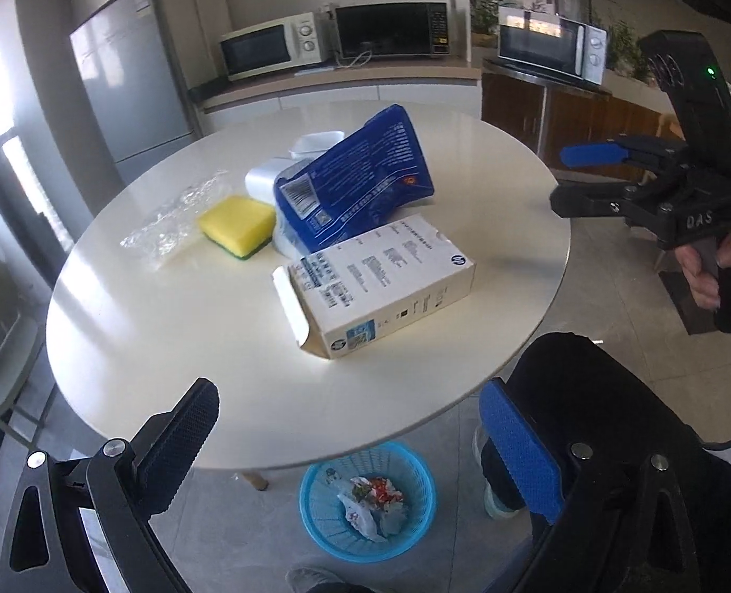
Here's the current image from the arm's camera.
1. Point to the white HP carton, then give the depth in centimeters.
column 376, row 288, 19.9 cm
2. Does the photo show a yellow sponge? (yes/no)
Yes.
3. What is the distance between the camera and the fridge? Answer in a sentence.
The fridge lies at roughly 82.9 cm from the camera.
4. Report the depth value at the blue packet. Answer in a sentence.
As far as I can tell, the blue packet is 25.3 cm from the camera.
